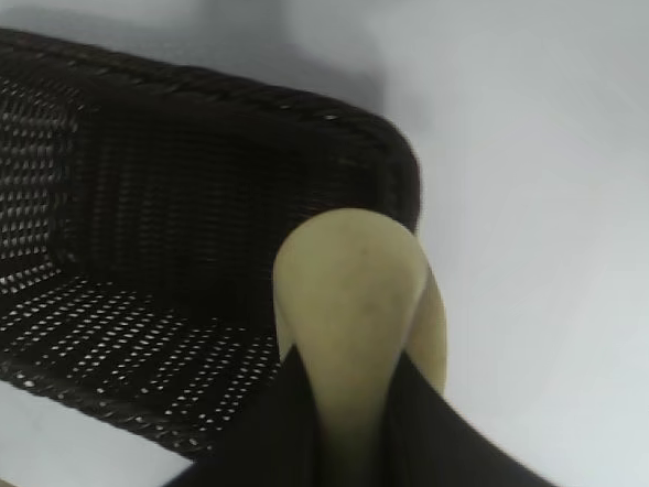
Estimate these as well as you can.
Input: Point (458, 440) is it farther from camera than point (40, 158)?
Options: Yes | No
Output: No
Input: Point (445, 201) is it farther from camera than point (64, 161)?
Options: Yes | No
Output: No
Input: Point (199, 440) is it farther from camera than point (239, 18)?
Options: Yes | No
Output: No
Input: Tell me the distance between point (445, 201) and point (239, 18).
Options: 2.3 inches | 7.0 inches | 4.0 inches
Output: 7.0 inches
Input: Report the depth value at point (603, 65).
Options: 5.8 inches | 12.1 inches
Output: 12.1 inches
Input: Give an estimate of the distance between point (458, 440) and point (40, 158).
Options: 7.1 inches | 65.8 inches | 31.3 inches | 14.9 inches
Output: 14.9 inches
